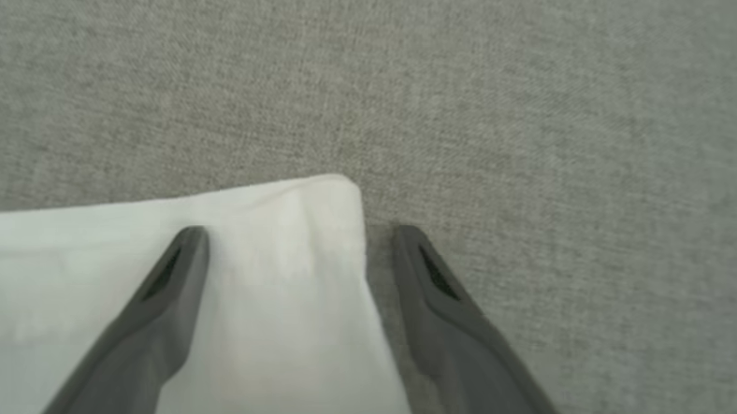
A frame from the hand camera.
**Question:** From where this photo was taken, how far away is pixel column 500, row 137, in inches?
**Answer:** approx. 4.3in

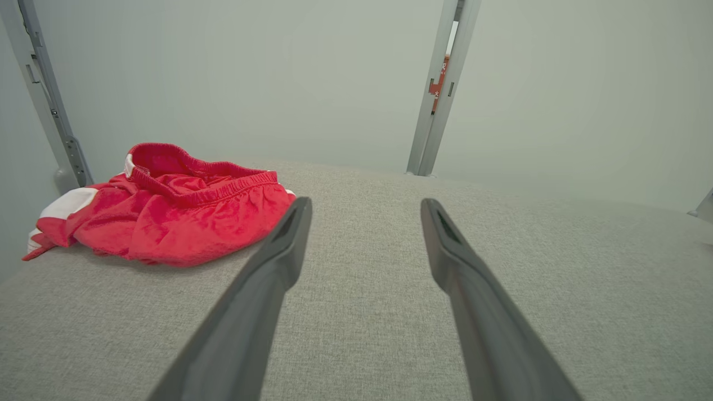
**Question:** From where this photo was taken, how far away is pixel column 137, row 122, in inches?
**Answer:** approx. 28.7in

